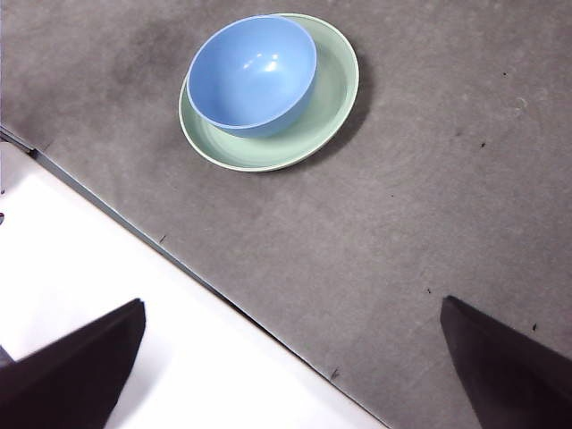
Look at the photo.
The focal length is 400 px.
Q1. Answer right or left: which side of the gripper is the bowl at (253,71) on in the image?
A1. left

Q2. From the bowl at (253,71), is the plate at (282,149) down or up in the frame?
A2. down

Q3. Does the claw lie to the right of the plate at (282,149) here?
A3. yes

